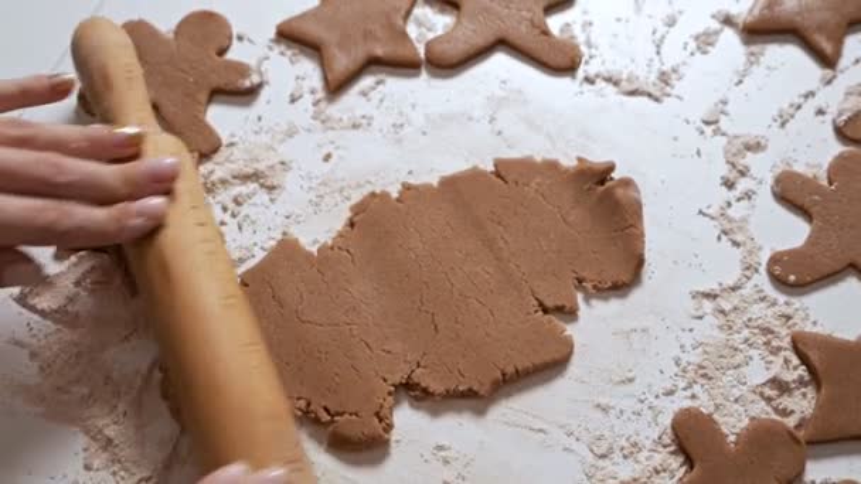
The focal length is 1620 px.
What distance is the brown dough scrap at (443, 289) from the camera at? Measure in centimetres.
About 85.6 cm.
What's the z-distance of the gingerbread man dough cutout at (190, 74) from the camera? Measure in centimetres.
Roughly 93.8 cm from the viewpoint.
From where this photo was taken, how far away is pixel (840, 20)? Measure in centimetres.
It's about 95.3 cm away.
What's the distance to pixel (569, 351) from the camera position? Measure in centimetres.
Maybe 84.2 cm.
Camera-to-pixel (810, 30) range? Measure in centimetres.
Estimated at 95.0 cm.
